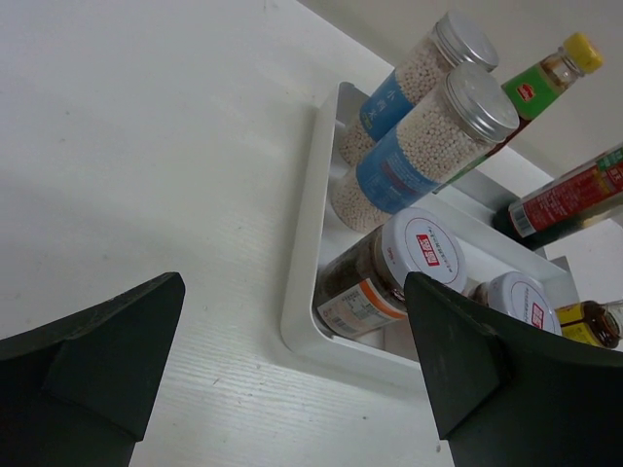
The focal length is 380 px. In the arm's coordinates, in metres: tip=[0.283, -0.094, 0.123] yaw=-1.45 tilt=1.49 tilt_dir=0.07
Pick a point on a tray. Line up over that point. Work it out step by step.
Tray: pixel (384, 355)
Spot straight below the gripper: (201, 354)
Error right in the image: about 0.104 m
Error up in the image: about 0.002 m
Image right, in the arm's axes = (cos(yaw), sin(yaw)) = (cos(-1.45), sin(-1.45)) = (0.121, -0.993)
Image up, in the arm's axes = (-sin(yaw), cos(yaw)) = (0.993, 0.121)
Move = error right * image right + error up * image up = 0.104 * (0.121, -0.993) + 0.002 * (0.993, 0.121) = (0.015, -0.103) m
Target = tip + move = (0.283, -0.094) + (0.015, -0.103) = (0.298, -0.197) m
Distance to move = sqrt(0.015^2 + (-0.103)^2) = 0.104 m
Lined up before moving (within 0.02 m)? 0.104 >= 0.02, so no
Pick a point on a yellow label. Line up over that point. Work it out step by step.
Yellow label: pixel (580, 333)
Spot straight below the gripper: (201, 354)
Error right in the image: about 0.249 m
Error up in the image: about 0.026 m
Image right, in the arm's axes = (cos(yaw), sin(yaw)) = (cos(-1.45), sin(-1.45)) = (0.121, -0.993)
Image up, in the arm's axes = (-sin(yaw), cos(yaw)) = (0.993, 0.121)
Move = error right * image right + error up * image up = 0.249 * (0.121, -0.993) + 0.026 * (0.993, 0.121) = (0.056, -0.244) m
Target = tip + move = (0.283, -0.094) + (0.056, -0.244) = (0.339, -0.338) m
Distance to move = sqrt(0.056^2 + (-0.244)^2) = 0.250 m
Lined up before moving (within 0.02 m)? 0.250 >= 0.02, so no
